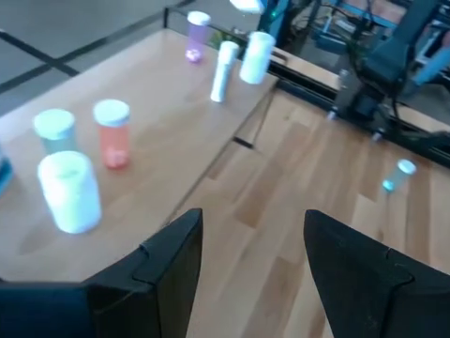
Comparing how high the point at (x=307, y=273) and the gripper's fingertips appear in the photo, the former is lower.
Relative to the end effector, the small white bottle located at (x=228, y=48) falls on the left.
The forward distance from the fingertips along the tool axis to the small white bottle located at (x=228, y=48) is 25.9 centimeters.
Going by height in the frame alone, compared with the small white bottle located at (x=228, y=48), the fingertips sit lower.
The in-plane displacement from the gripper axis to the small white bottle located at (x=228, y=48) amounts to 1.5 centimeters left and 6.9 centimeters up.
